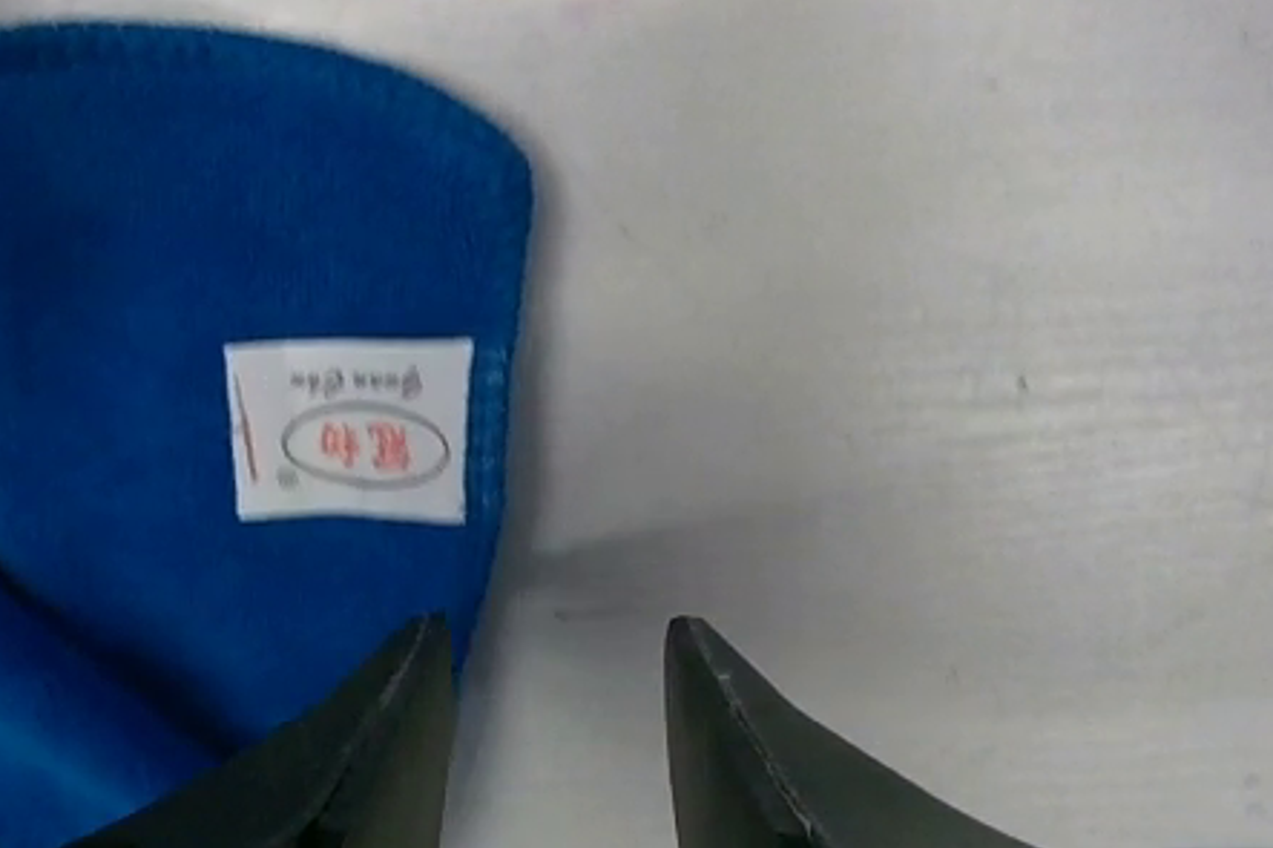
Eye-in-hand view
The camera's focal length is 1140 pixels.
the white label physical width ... 3.4 centimetres
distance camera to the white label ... 15.9 centimetres
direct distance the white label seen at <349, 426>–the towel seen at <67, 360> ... 3.9 centimetres
